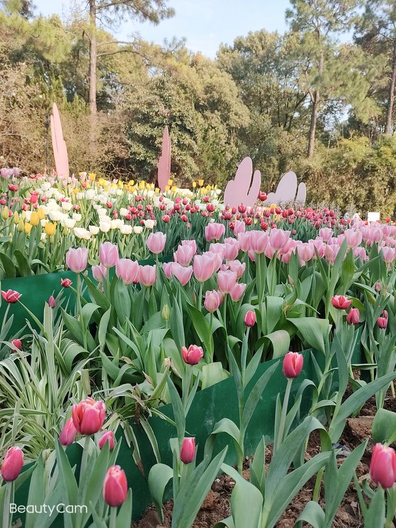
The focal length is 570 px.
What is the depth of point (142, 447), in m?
1.49
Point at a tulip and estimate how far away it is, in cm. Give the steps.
Location: (115, 486)
Edges: (114, 507), (116, 465)
Apparent span = √((116 - 114)² + (507 - 465)²) = 42 px
Physical span ≈ 7.0 cm
Depth = focal length × physical span / apparent span = 570 × 7.0 / 42 = 95.0 cm
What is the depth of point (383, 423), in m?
1.52
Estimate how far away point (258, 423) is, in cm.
171.8
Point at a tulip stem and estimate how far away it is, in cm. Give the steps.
Location: (283, 414)
Edges: (274, 453), (290, 377)
Apparent span = √((290 - 274)² + (453 - 377)²) = 78 px
Physical span ≈ 19.0 cm
Depth = focal length × physical span / apparent span = 570 × 19.0 / 78 = 138.8 cm
